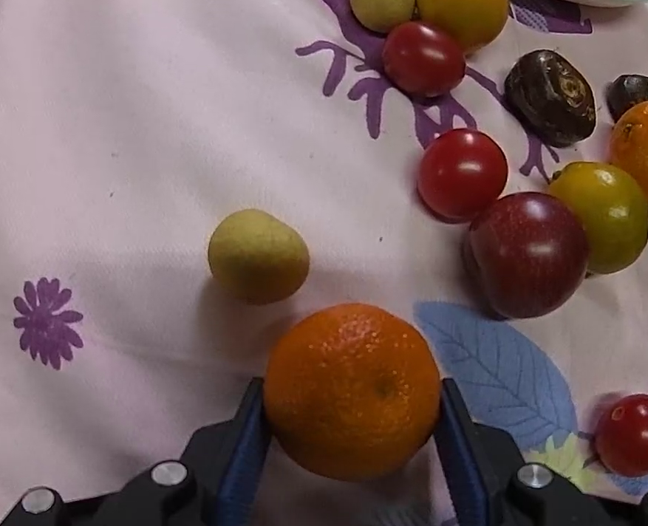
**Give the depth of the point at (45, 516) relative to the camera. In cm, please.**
5.9 centimetres

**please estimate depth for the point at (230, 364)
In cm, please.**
12.8 centimetres

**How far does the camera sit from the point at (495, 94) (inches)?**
6.9 inches

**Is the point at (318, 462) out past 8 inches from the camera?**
no

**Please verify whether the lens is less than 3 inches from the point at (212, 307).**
no

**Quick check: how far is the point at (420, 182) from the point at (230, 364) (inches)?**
3.3 inches

